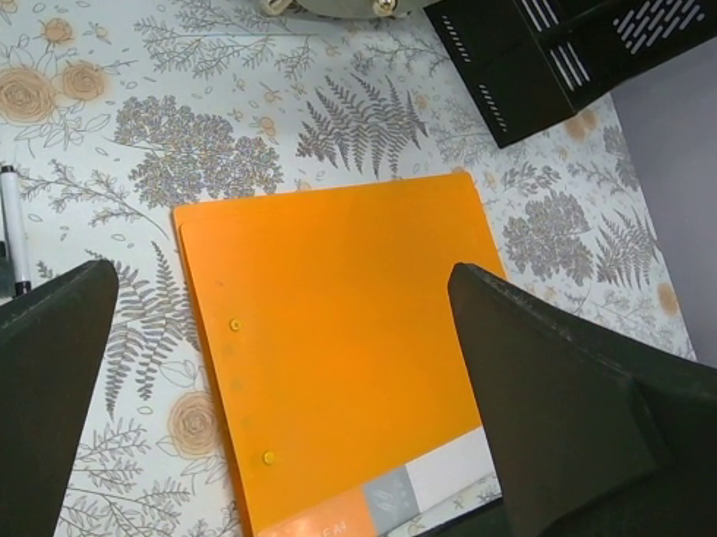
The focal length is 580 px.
distance from camera to the orange folder at (343, 319): 43.0 centimeters
L/R of the orange folder at (343, 319) w.r.t. gripper: right
